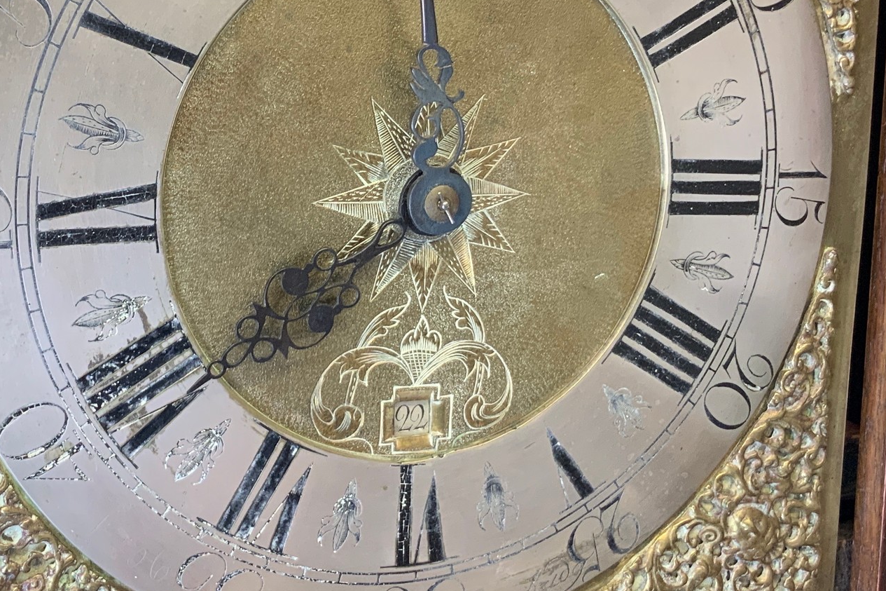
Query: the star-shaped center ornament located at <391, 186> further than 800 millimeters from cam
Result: No.
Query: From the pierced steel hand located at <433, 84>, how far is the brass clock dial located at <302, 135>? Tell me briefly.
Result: Somewhere around 36 millimeters.
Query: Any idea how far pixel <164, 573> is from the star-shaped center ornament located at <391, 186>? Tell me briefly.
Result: Roughly 116 millimeters in a straight line.
